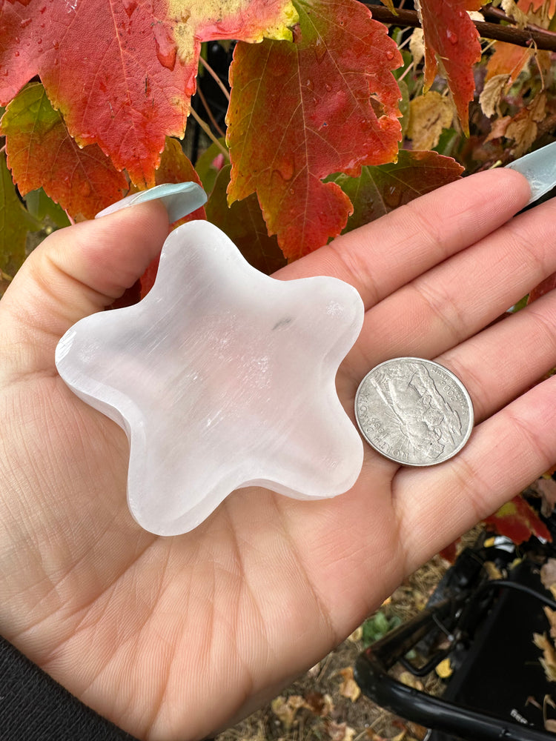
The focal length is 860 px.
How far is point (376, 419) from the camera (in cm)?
17.5
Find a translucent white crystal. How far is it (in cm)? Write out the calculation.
Pixel: (221, 381)
Opposite edges: (74, 326), (361, 442)
Span in the image = sqrt((361 - 74)^2 + (442 - 326)^2) = 310 px
Physical span ≈ 5.9 cm
Depth = focal length * physical span / span in the image = 860 * 5.9 / 310 = 16.4 cm
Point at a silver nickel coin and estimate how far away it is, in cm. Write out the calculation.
Pixel: (414, 411)
Opposite edges: (358, 389), (469, 433)
Span in the image = sqrt((469 - 358)^2 + (433 - 389)^2) = 119 px
Physical span ≈ 2.4 cm
Depth = focal length * physical span / span in the image = 860 * 2.4 / 119 = 17.3 cm
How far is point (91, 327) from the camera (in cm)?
15.8
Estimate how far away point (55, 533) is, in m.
0.154
